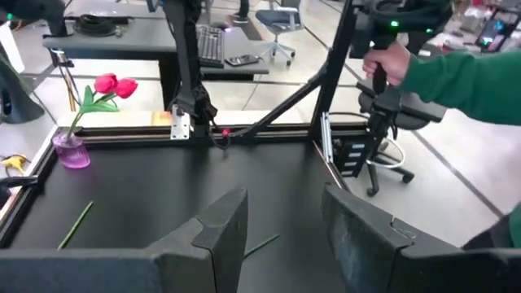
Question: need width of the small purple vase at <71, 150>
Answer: Best guess: 6.6 cm.

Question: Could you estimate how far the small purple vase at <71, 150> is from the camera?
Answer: Looks like 61.4 cm.

